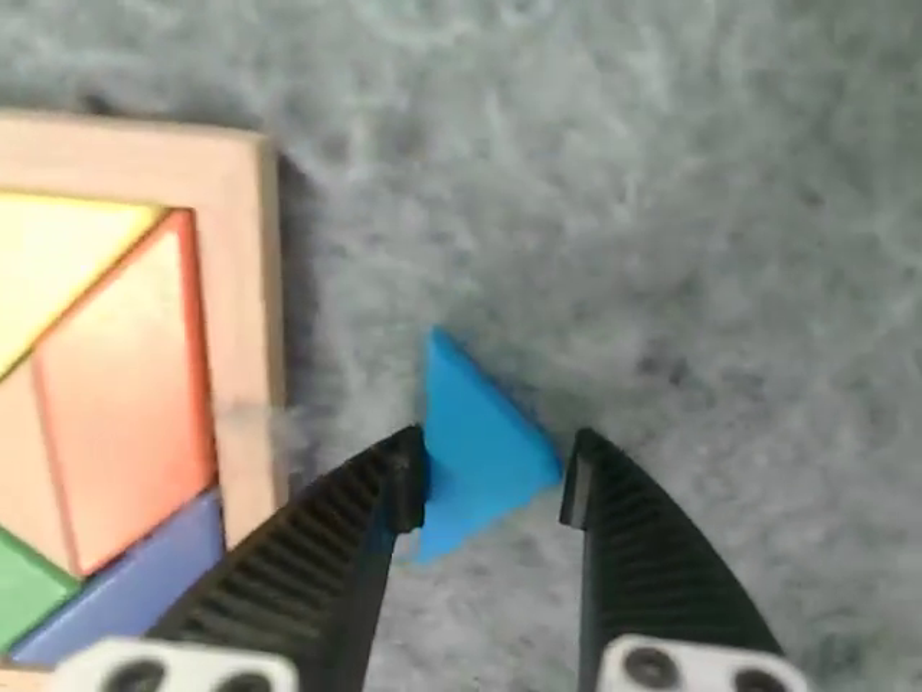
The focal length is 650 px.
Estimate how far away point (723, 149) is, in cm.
9.5
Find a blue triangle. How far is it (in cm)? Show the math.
Location: (483, 462)
Endpoints: (425, 445), (554, 453)
Apparent size = sqrt((554 - 425)**2 + (453 - 445)**2) = 129 px
Physical size ~ 2.2 cm
Distance = focal length * physical size / apparent size = 650 * 2.2 / 129 = 11.1 cm
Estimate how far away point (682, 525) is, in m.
0.096
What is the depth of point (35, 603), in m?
0.122
